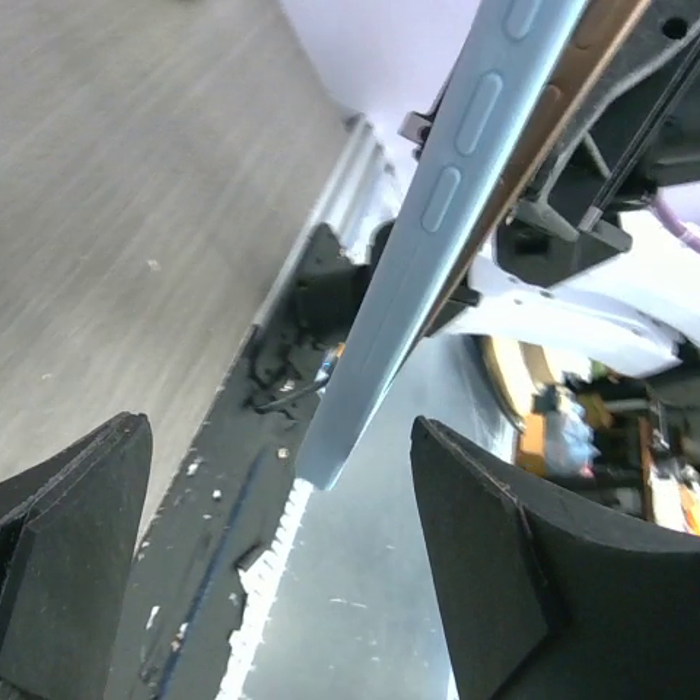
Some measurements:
I need to move sideways to line up with the blue case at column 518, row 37, and the move is 0.03 meters to the right.
